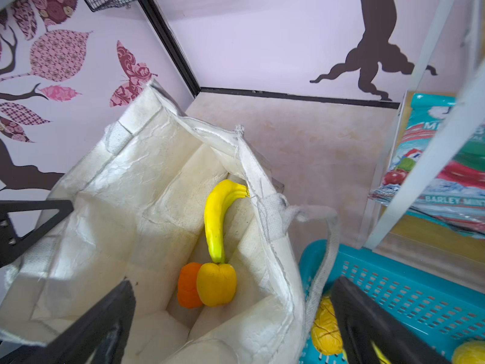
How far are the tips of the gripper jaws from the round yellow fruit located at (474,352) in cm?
30.9
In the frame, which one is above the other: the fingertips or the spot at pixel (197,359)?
the fingertips
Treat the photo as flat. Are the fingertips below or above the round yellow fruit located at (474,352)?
above
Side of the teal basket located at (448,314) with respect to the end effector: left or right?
right
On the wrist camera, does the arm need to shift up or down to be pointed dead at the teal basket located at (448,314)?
down
